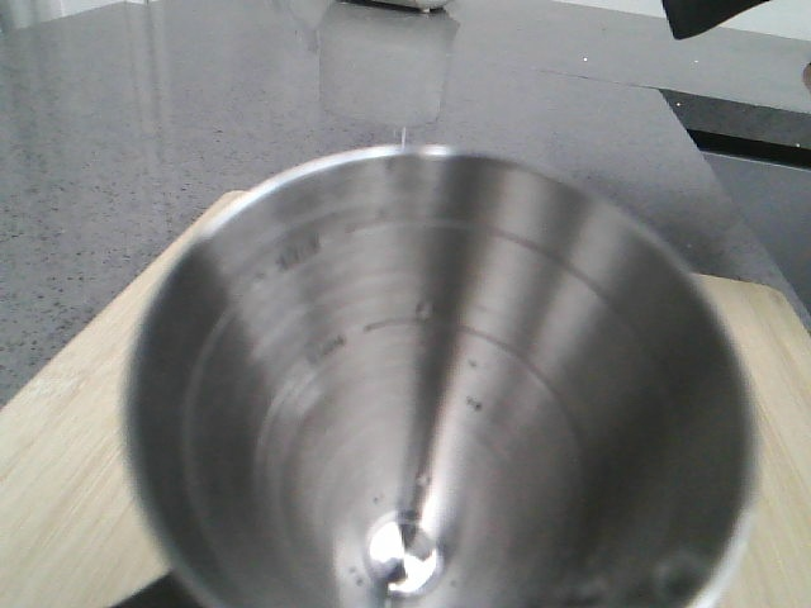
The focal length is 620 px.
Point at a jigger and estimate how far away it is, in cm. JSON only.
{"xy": [431, 404], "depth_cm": 11.4}
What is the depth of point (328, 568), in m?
0.114
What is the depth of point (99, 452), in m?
0.173
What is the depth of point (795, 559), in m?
0.172
